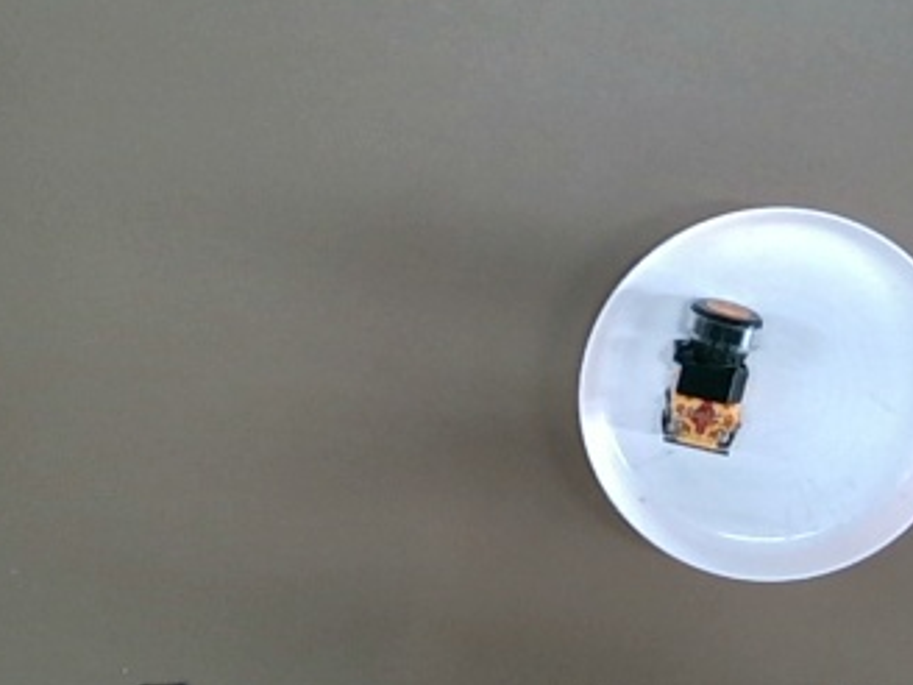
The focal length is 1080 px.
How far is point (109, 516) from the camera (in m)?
0.558
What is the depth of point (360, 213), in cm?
52.0
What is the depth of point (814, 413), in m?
0.526
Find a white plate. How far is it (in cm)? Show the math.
Location: (847, 446)
Opposite edges: (773, 210), (773, 580)
Apparent size = 580 − 210 = 370 px
Real size ≈ 18.4 cm
Depth = focal length × real size / apparent size = 1080 × 18.4 / 370 = 53.7 cm
